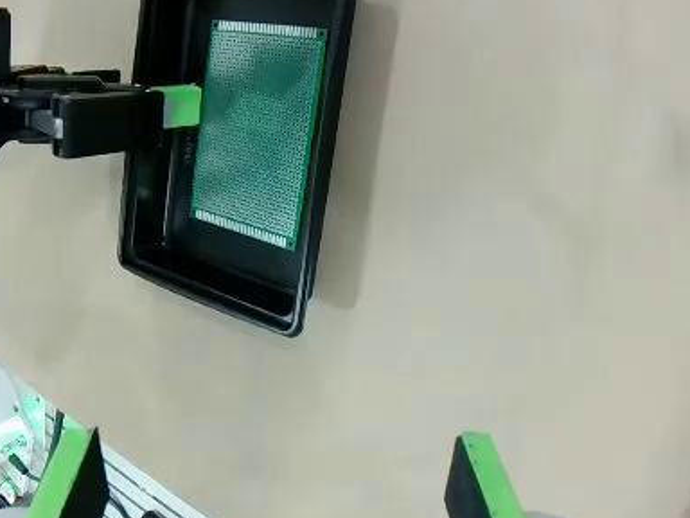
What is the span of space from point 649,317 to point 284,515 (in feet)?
0.832

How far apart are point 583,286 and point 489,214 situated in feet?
0.177

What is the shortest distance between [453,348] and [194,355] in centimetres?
17.9

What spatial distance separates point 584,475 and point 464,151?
0.164 metres

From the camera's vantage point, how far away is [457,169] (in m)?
0.295

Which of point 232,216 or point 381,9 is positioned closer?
point 381,9

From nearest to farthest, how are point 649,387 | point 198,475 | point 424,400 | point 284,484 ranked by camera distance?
point 649,387 < point 424,400 < point 284,484 < point 198,475

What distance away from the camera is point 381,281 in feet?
1.069

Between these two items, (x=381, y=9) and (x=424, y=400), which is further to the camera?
(x=424, y=400)

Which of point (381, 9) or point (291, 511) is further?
point (291, 511)

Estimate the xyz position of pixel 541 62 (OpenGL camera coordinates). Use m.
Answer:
(0.088, 0.086, -0.266)

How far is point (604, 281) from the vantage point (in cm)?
26.7

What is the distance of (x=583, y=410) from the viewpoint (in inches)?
11.02

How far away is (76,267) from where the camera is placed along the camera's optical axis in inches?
18.12

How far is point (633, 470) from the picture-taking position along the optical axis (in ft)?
0.886

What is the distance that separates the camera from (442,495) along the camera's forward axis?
12.81 inches

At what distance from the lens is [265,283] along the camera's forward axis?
14.27 inches

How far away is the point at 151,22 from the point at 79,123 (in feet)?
0.373

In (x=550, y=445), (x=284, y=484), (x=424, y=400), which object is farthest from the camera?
(x=284, y=484)

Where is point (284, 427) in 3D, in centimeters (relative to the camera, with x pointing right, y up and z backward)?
(-3.5, -10.1, -37.5)

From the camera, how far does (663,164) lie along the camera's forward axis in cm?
24.6

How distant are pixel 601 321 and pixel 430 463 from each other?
0.391ft

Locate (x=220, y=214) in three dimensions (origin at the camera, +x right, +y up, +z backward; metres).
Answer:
(-0.073, 0.026, -0.374)
